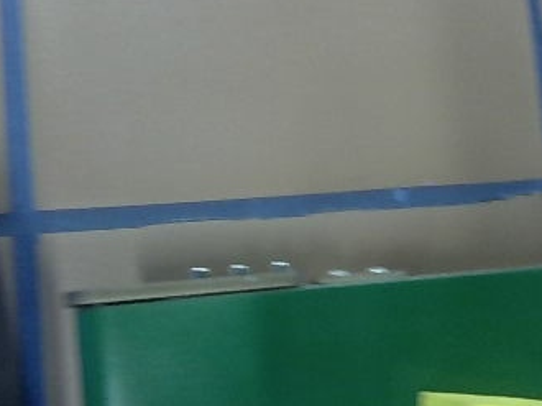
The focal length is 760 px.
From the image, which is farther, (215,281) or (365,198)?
(365,198)

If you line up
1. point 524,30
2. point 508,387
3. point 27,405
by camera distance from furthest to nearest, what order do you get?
1. point 524,30
2. point 27,405
3. point 508,387

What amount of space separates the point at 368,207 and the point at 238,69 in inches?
3.39

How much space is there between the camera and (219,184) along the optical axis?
0.345m

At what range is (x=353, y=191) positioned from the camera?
0.346 m

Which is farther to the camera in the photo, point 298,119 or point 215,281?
point 298,119

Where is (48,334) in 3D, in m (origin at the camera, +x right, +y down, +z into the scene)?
(-0.093, 0.056, 0.332)

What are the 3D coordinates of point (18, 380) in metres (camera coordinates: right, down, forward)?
(-0.105, 0.075, 0.328)

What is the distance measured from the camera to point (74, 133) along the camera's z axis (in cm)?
34.8

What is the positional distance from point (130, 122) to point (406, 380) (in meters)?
0.170

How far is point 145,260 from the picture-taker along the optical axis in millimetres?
339

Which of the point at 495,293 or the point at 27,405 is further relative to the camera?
the point at 27,405

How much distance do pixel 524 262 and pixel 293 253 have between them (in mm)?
107

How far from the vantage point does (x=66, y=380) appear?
12.93 inches

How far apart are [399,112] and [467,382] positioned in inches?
5.46

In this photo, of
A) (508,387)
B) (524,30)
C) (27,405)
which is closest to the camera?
(508,387)

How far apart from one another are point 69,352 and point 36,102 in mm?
110

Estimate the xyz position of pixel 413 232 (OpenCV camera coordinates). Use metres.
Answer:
(0.065, 0.013, 0.343)

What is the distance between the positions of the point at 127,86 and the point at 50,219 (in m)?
0.068

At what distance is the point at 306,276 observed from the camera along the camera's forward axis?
0.338 metres

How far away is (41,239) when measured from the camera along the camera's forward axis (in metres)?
0.340

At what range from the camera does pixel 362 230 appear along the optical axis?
34.3 centimetres

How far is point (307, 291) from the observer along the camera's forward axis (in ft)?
0.884
